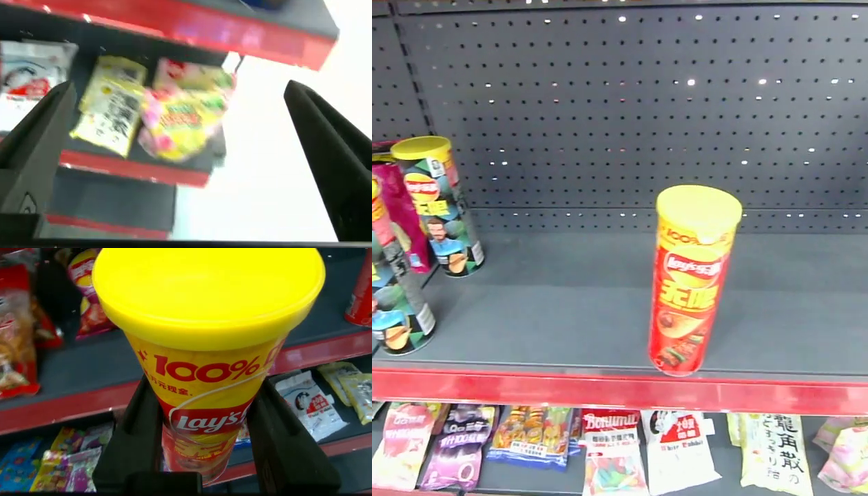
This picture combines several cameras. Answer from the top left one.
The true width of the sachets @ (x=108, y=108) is 5.6 in.
